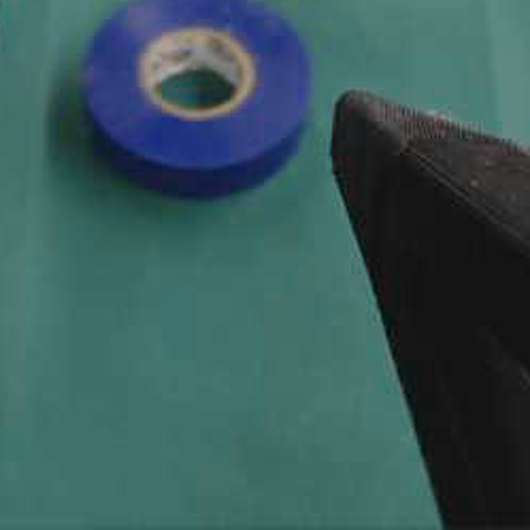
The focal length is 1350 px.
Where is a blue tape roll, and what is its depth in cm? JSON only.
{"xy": [218, 150], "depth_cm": 42.3}
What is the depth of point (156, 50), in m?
0.452
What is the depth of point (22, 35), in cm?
47.9
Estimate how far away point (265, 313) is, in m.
0.408
